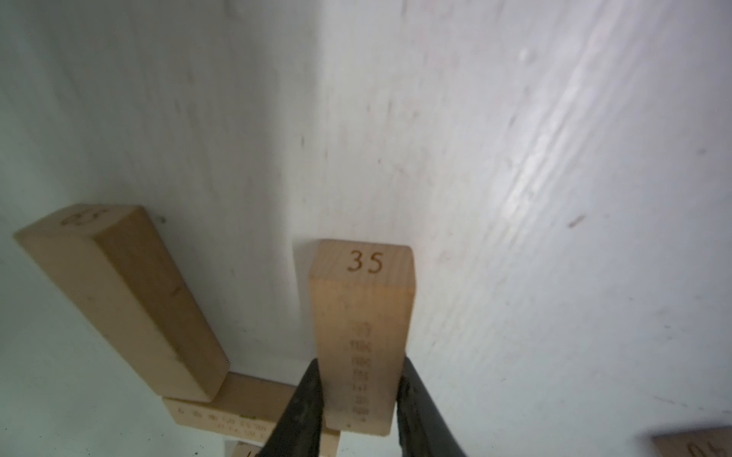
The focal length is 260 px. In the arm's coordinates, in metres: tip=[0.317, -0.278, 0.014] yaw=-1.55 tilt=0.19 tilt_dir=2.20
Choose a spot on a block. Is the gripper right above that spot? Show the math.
Block: pixel (97, 248)
Spot straight below the gripper: (363, 370)
Error right in the image ≈ -0.062 m
Error up in the image ≈ 0.057 m
Image right, in the arm's axes = (cos(yaw), sin(yaw)) = (cos(-1.55), sin(-1.55)) = (0.021, -1.000)
Image up, in the arm's axes = (-sin(yaw), cos(yaw)) = (1.000, 0.021)
Move = error right * image right + error up * image up = -0.062 * (0.021, -1.000) + 0.057 * (1.000, 0.021) = (0.056, 0.063) m
New position = tip + move = (0.317, -0.278) + (0.056, 0.063) = (0.373, -0.215) m
Distance to move = sqrt(0.056^2 + 0.063^2) = 0.084 m
Lined up (within 0.02 m)? 0.084 >= 0.02, so no
